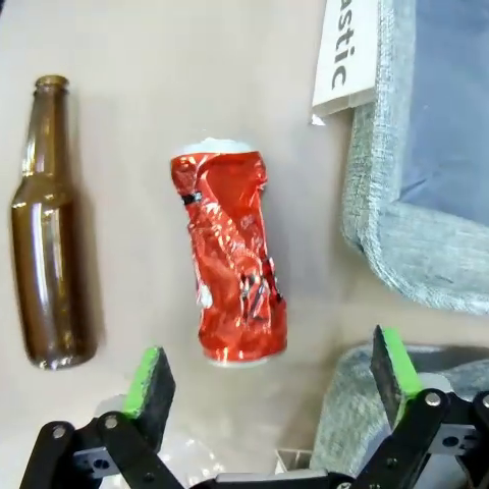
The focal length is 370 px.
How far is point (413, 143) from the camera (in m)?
0.217
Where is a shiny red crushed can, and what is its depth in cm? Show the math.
Location: (217, 173)
Edge pixels: (213, 140), (251, 364)
Apparent span = sqrt((251 - 213)^2 + (364 - 140)^2) = 227 px
Actual span: about 12.4 cm
Distance = focal length * actual span / apparent span = 370 * 12.4 / 227 = 20.2 cm
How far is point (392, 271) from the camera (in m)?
0.153
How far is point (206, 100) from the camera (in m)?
0.234
